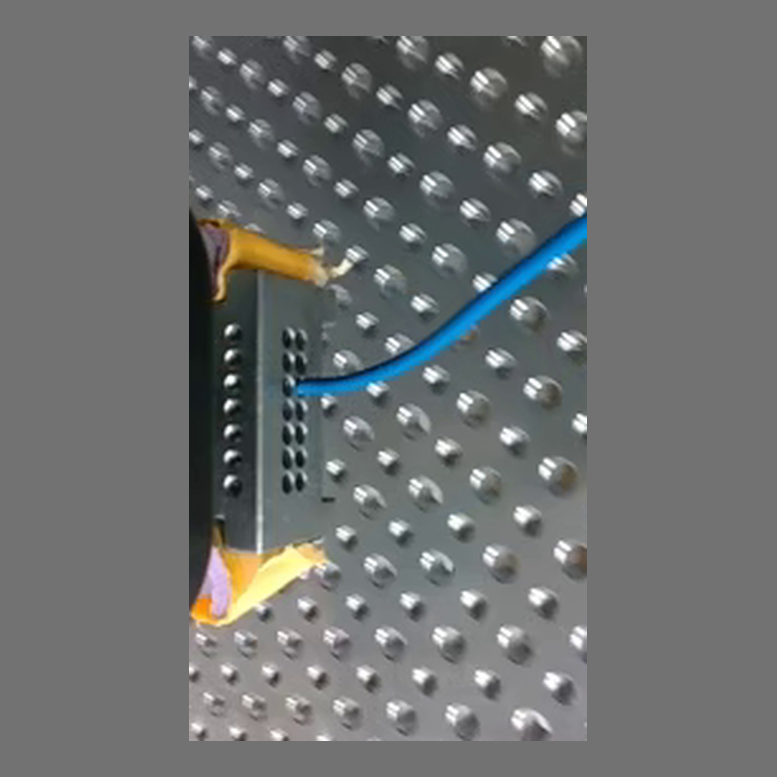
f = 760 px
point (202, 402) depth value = 3.4 inches
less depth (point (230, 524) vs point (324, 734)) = point (230, 524)
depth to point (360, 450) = 8.8 inches
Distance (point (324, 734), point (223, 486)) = 6.1 inches
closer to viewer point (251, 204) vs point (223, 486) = point (223, 486)
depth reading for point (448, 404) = 8.1 inches
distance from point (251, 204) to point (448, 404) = 4.0 inches
